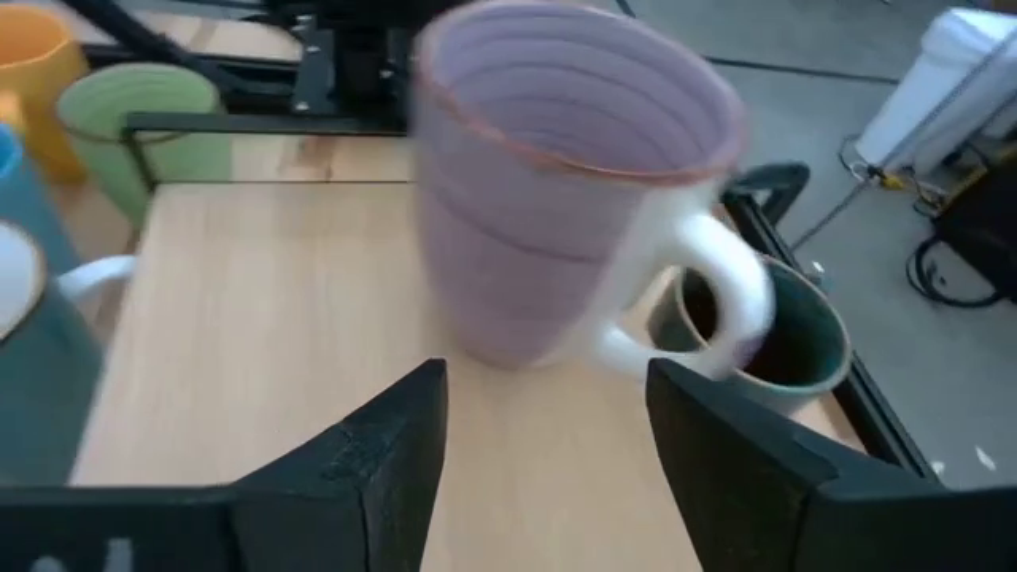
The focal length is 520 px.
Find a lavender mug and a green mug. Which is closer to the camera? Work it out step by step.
Lavender mug: pixel (580, 119), depth ~ 17.7 cm
Green mug: pixel (129, 88), depth ~ 33.2 cm
Depths: 17.7 < 33.2
Closer to the camera: lavender mug
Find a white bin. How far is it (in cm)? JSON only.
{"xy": [965, 32], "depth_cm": 190.4}
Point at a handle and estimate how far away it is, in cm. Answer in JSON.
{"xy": [704, 247], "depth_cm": 12.6}
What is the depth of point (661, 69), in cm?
15.8
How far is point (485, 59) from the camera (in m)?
0.155
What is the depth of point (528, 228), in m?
0.122
